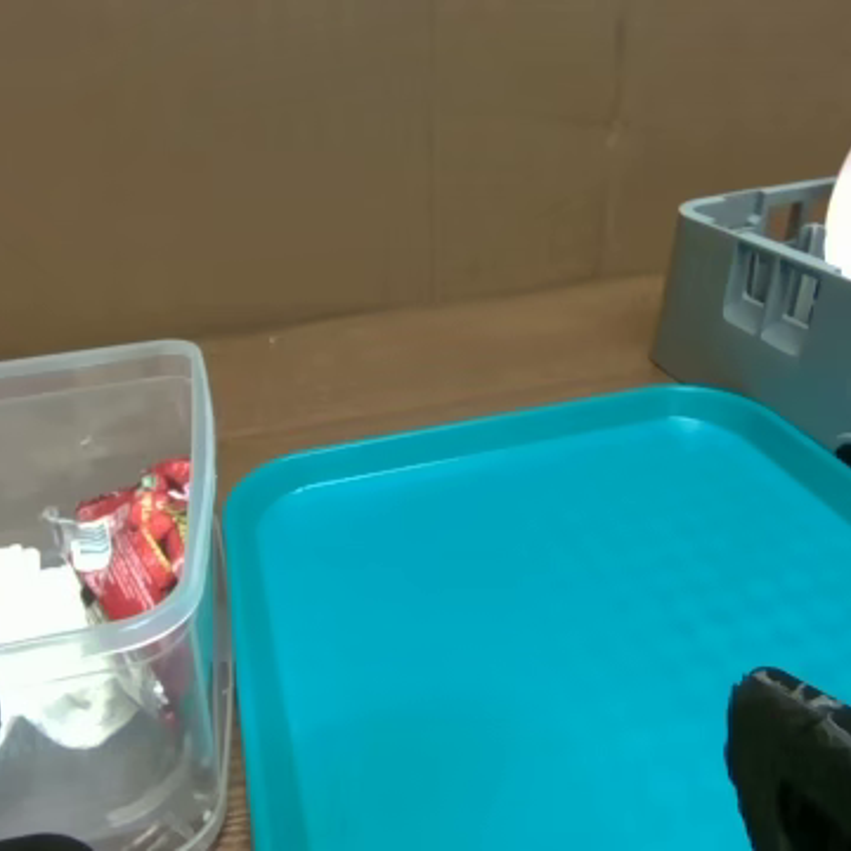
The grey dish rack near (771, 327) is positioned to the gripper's right.
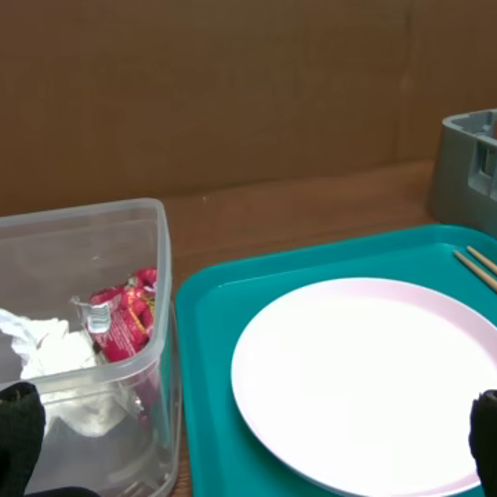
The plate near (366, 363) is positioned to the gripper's right.
